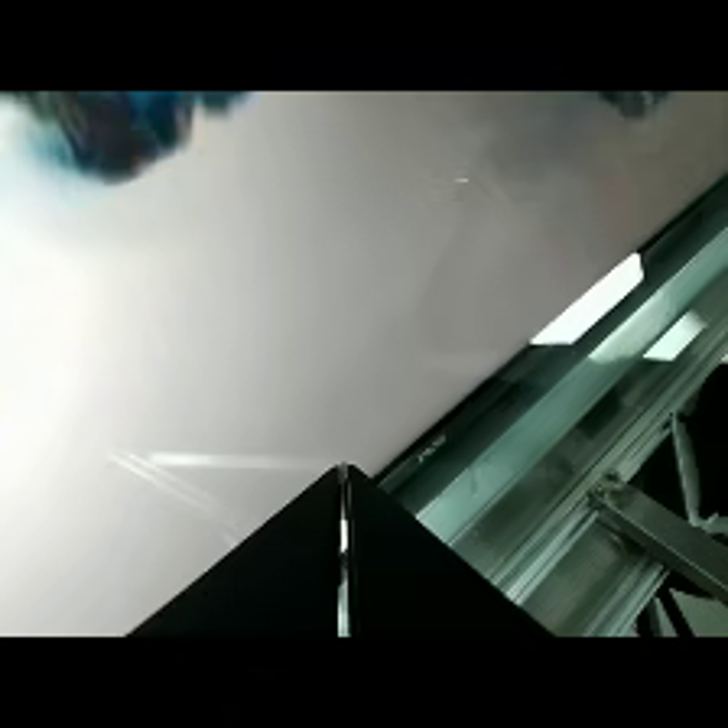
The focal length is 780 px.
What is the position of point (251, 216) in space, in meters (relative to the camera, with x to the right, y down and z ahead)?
(-0.044, -0.082, 0.396)

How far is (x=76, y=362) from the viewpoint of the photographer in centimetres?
35.3

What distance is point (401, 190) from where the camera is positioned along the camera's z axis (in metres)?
0.460

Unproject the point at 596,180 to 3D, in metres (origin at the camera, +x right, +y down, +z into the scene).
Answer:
(0.194, -0.149, 0.590)

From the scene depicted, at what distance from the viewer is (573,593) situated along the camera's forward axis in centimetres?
64.7

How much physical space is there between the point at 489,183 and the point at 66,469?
1.045 feet

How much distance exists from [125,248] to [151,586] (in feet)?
0.574

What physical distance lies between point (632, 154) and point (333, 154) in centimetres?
30.9

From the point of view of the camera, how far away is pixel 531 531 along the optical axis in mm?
595

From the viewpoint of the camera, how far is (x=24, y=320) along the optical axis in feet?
1.091

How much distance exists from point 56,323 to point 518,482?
359 mm

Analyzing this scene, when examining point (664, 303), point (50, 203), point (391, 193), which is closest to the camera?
point (50, 203)

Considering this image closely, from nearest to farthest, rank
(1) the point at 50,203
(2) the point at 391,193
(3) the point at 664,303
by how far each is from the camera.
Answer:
(1) the point at 50,203 → (2) the point at 391,193 → (3) the point at 664,303

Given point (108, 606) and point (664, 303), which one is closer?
point (108, 606)

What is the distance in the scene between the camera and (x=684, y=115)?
0.651 meters

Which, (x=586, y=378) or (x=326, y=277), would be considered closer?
(x=326, y=277)

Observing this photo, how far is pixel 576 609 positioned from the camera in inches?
25.78

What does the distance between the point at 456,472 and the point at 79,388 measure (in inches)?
10.58

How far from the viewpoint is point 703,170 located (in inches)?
27.25

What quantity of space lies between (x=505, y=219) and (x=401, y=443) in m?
0.168

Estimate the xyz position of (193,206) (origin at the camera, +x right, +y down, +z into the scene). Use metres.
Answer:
(-0.070, -0.082, 0.374)

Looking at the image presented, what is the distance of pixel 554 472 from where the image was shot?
0.609 metres

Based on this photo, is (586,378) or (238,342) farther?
(586,378)
